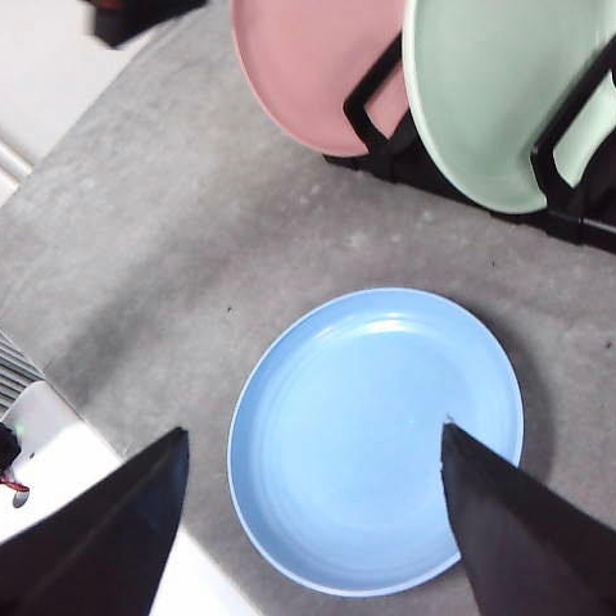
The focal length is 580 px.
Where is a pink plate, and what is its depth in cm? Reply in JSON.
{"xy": [309, 63], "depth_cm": 48.2}
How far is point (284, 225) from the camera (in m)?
0.538
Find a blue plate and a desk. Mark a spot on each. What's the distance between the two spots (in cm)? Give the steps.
Blue plate: at (376, 436), depth ≈ 38.2 cm
Desk: at (121, 231), depth ≈ 65.4 cm
Difference across the image ≈ 30.9 cm
Depth difference = 65.4 − 38.2 = 27.2 cm
Total distance = √(difference across the image² + depth difference²) = √(30.9² + 27.2²) = 41.2 cm
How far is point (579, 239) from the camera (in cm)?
38.9
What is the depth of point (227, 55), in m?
0.745
